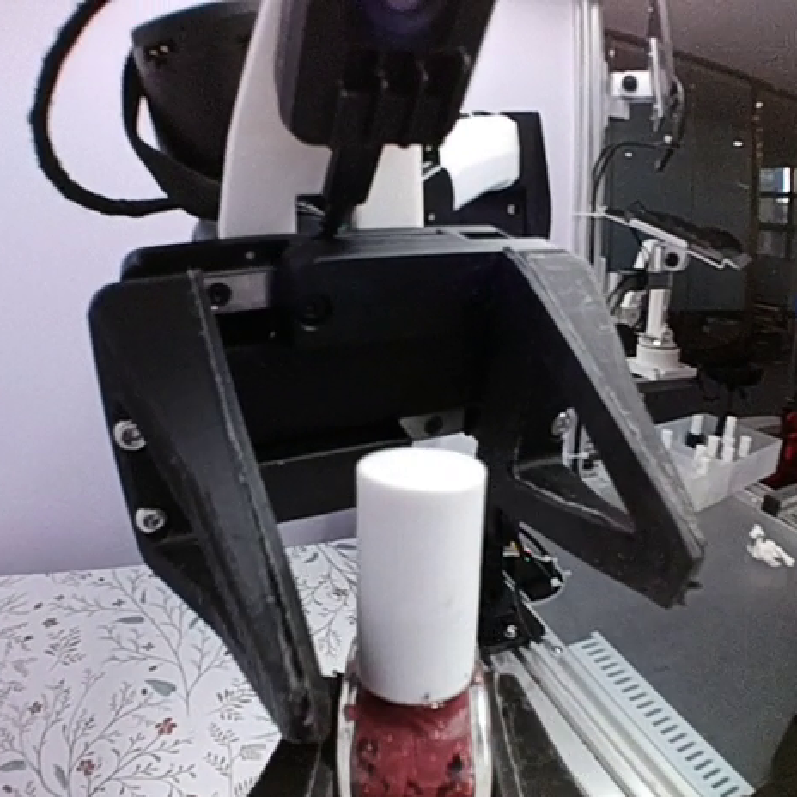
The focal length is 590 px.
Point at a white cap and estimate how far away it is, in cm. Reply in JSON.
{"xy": [419, 497], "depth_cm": 6.2}
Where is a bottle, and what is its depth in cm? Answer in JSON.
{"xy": [414, 763], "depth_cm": 6.3}
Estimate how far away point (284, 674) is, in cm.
6.5
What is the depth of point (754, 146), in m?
3.69
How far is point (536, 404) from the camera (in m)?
0.14
